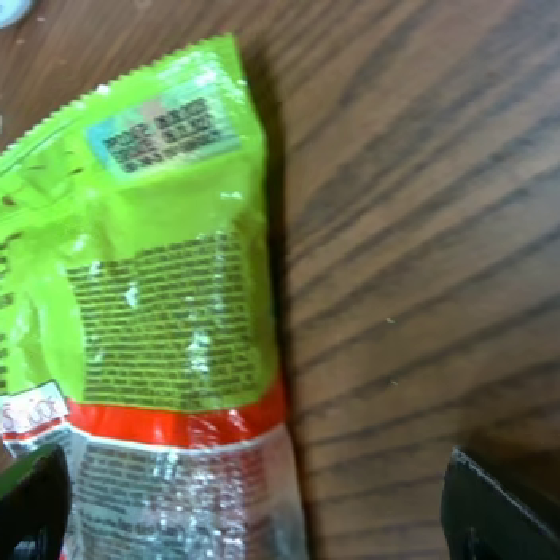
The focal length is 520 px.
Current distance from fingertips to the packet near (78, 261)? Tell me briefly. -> Looks like 0.075 m.
